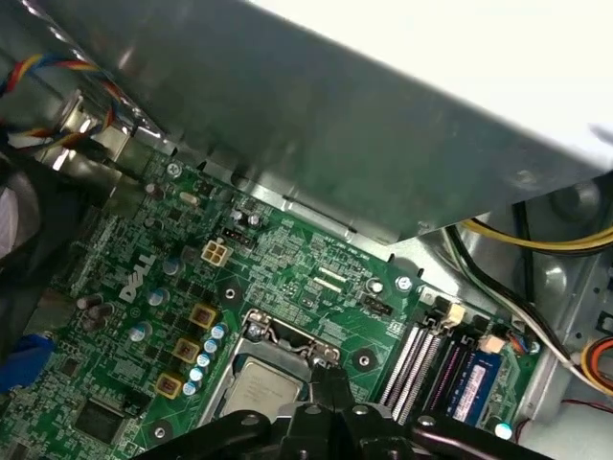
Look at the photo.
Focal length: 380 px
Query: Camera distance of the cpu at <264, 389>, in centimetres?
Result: 18.3 cm
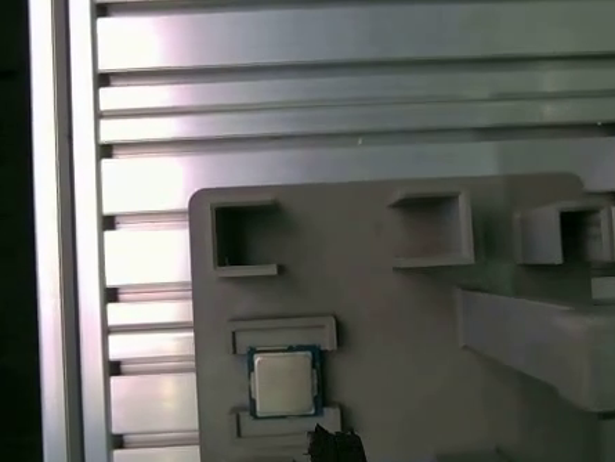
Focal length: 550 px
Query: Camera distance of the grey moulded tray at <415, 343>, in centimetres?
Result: 29.5 cm
